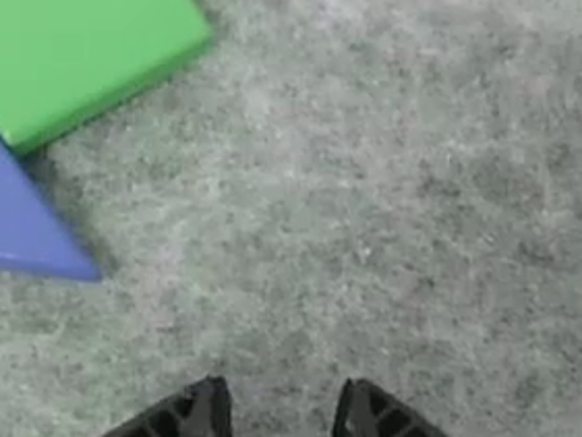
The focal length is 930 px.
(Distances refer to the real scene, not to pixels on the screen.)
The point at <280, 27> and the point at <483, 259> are 5.2 centimetres apart.
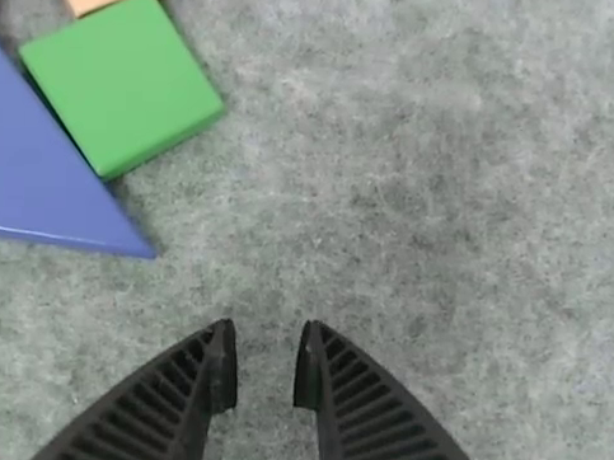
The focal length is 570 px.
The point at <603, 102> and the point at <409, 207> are 7.6 centimetres apart.
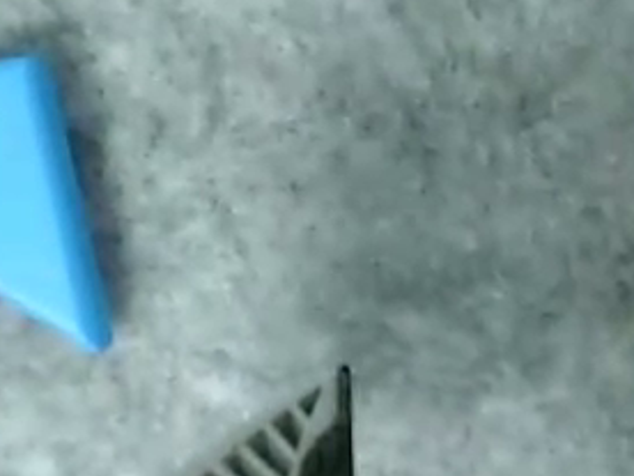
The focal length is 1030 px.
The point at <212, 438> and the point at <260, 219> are 2.8 centimetres apart.
